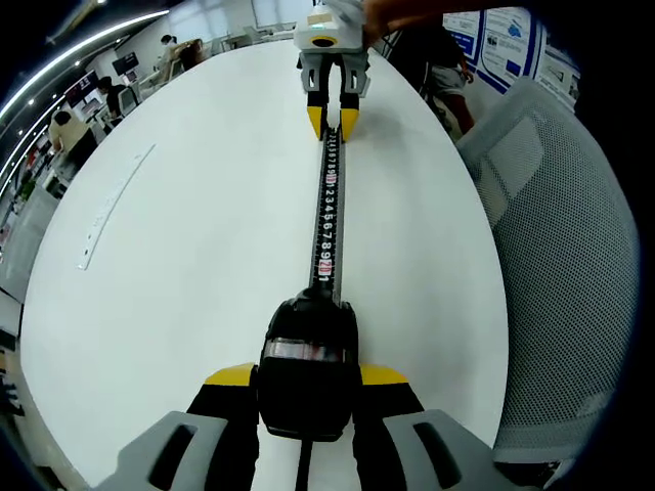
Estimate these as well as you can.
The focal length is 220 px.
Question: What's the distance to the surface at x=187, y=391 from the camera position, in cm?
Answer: about 14.5cm

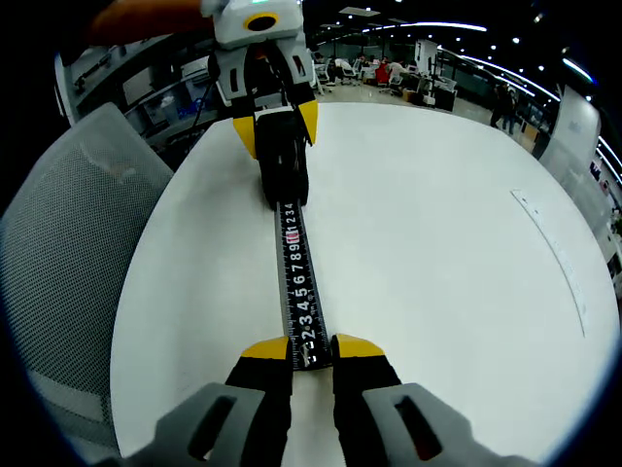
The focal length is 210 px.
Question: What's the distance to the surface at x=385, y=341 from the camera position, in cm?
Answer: about 12.2cm

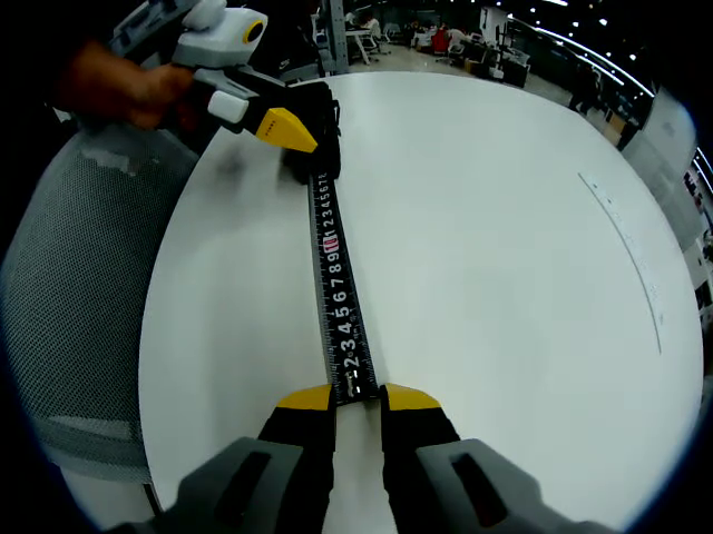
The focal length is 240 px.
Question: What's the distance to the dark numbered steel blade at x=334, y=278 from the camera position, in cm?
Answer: about 14.9cm

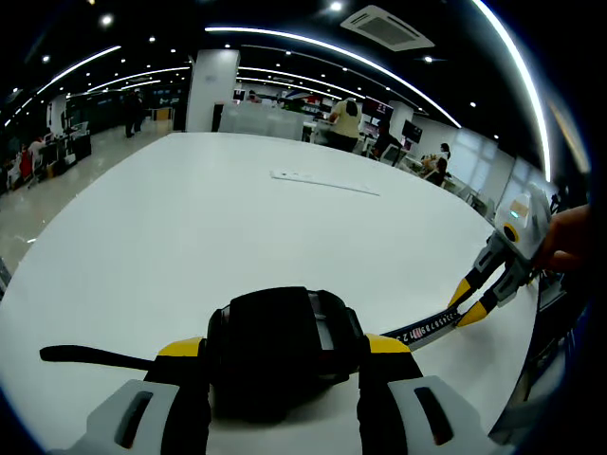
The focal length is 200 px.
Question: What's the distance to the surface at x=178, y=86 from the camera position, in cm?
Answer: about 379.6cm

